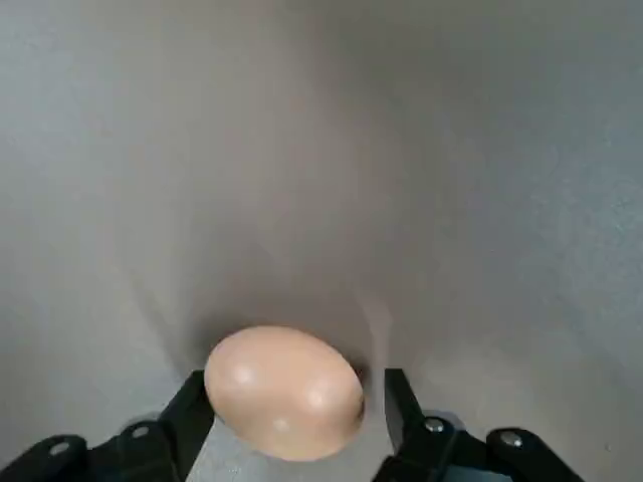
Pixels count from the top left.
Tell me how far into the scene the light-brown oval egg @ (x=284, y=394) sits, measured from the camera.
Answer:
13 cm
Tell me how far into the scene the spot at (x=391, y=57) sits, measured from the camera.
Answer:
17 cm
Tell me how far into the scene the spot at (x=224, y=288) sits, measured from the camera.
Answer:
16 cm
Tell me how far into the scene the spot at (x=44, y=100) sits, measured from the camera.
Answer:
17 cm
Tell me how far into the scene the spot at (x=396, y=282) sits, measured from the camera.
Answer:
16 cm
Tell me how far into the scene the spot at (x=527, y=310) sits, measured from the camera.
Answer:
16 cm
